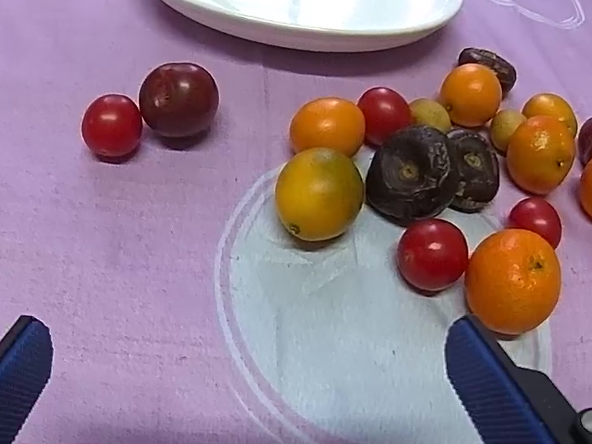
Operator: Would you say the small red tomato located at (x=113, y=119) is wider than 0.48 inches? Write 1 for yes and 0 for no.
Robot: 1
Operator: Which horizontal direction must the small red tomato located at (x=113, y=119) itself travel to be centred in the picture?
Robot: right
